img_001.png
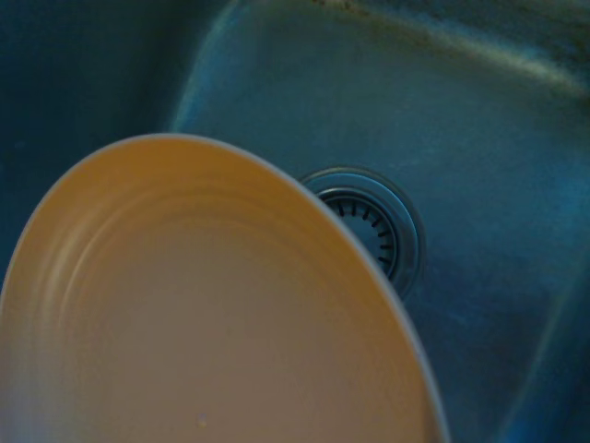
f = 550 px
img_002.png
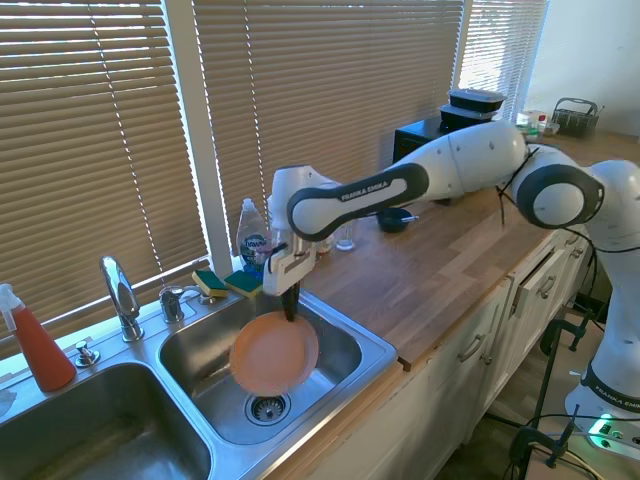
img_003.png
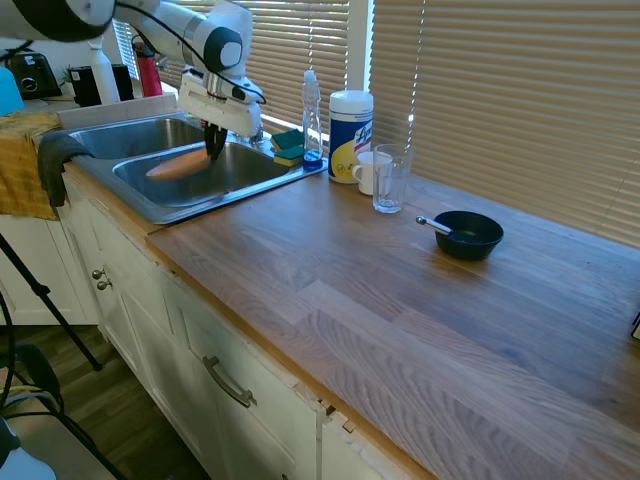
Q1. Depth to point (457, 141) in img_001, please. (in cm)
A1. Around 34.4 centimetres.

